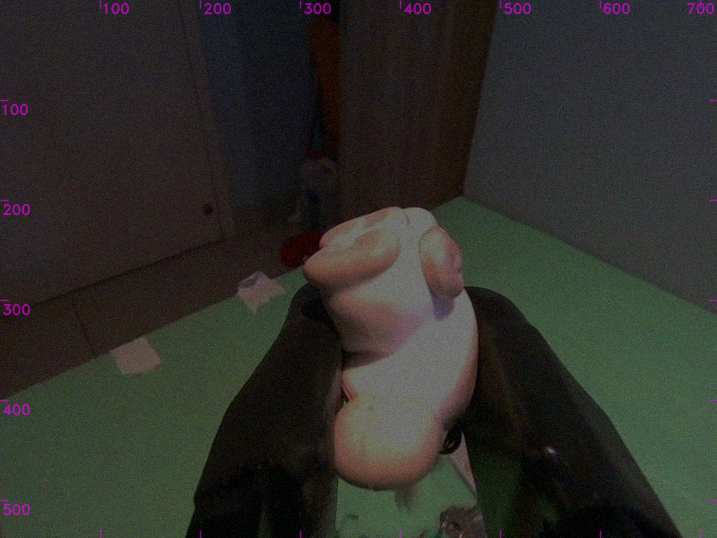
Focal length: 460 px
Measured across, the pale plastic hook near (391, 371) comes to 2.2 cm.
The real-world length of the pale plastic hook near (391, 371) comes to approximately 4.4 cm.
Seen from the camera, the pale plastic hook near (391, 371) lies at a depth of 7.2 cm.
